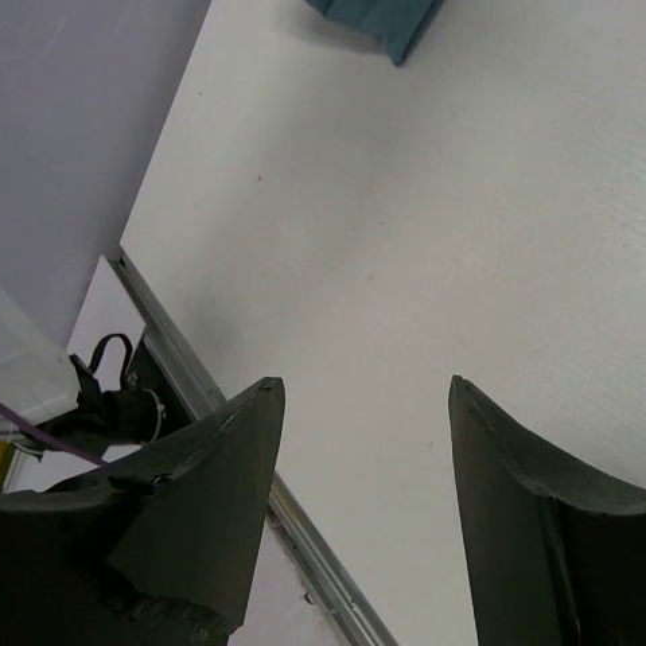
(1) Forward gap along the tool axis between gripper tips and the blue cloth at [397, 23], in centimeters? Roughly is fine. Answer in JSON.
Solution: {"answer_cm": 38}
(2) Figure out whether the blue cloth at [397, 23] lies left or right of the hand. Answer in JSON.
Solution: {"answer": "right"}
